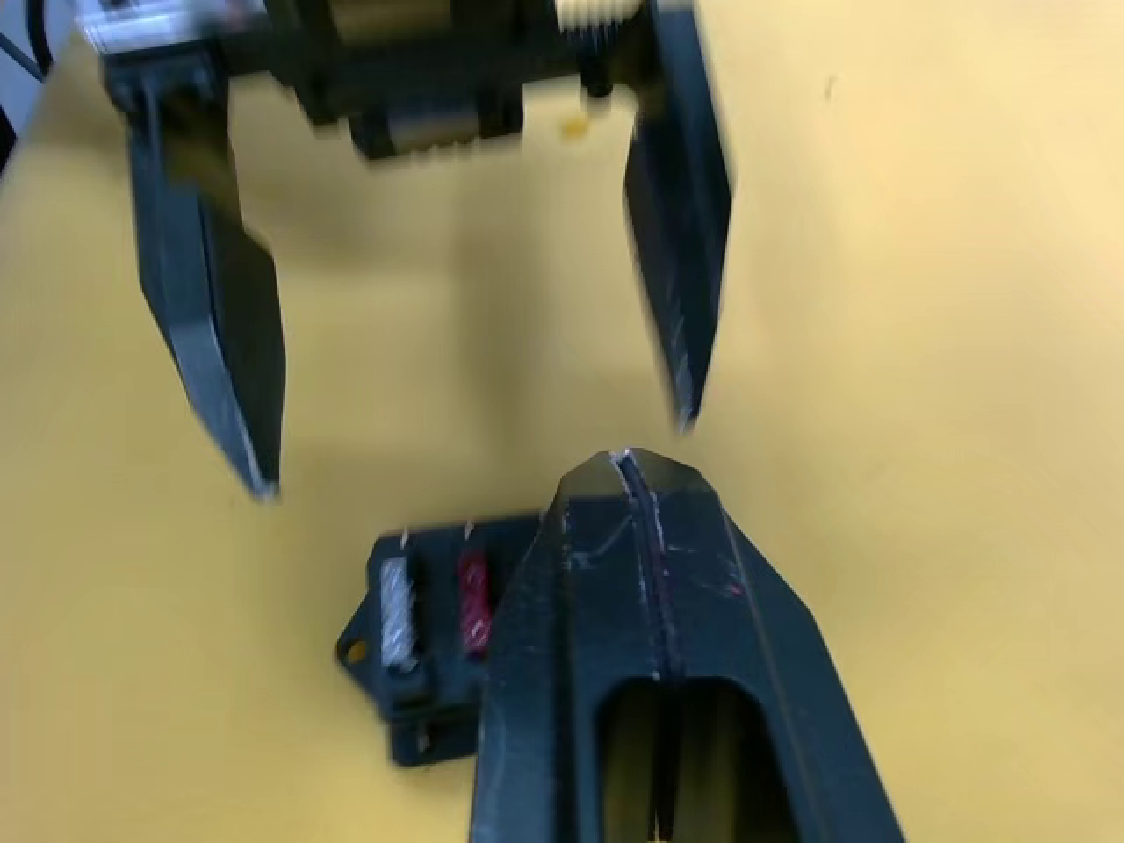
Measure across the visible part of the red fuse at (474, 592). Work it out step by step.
Real size ≈ 2.4 cm
Edge pixels: (472, 548), (477, 655)
Size in pixels = √((477 - 472)² + (655 - 548)²) = 107 px
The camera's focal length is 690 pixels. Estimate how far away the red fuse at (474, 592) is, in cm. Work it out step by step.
Distance from the camera = focal length · real size / size in pixels = 690 · 2.4 / 107 = 15.5 cm
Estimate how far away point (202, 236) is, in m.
0.11
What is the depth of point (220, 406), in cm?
11.1
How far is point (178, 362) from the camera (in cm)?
11.1
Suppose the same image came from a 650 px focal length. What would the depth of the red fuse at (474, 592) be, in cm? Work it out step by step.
Distance from the camera = focal length · real size / size in pixels = 650 · 2.4 / 107 = 14.6 cm
